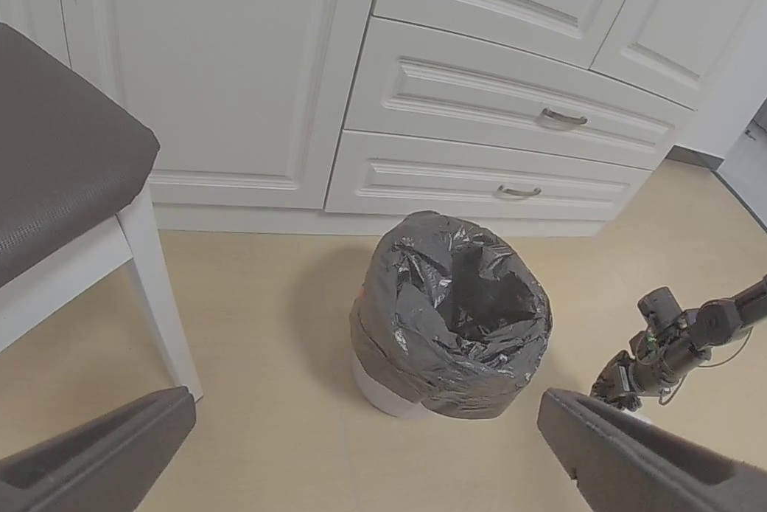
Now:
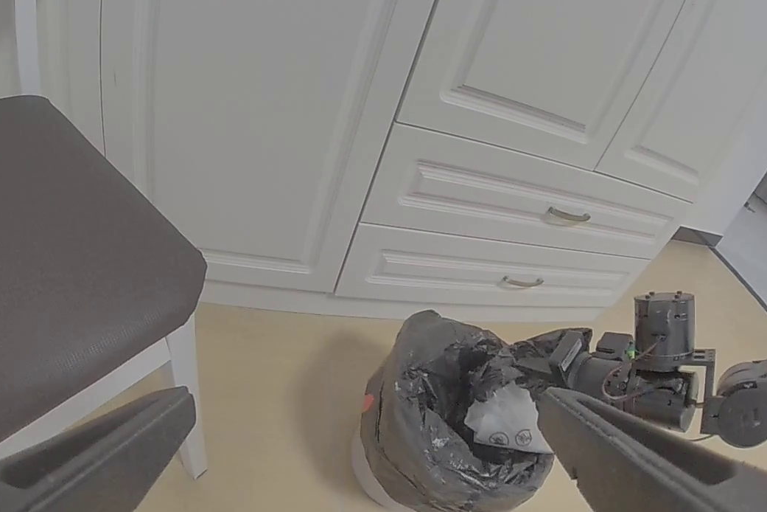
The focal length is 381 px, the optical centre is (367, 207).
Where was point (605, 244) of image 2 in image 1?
[604, 151]
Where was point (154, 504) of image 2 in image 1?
hidden
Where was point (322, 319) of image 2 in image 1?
[314, 239]
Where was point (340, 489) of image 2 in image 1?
[340, 407]
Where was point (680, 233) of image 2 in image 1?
[680, 152]
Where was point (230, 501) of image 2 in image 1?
[228, 426]
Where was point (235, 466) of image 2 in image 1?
[231, 390]
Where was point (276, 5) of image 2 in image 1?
out of view
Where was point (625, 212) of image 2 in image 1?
[623, 116]
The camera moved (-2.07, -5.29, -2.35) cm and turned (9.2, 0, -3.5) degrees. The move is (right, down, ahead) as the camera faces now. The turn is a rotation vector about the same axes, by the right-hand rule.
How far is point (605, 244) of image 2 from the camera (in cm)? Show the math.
In image 1: (604, 151)
Lens distortion: too large to triangulate
Estimated depth ≈ 76.9 cm
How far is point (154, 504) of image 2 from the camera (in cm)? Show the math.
In image 1: hidden, so can't triangulate
Estimated depth ≈ 40.3 cm
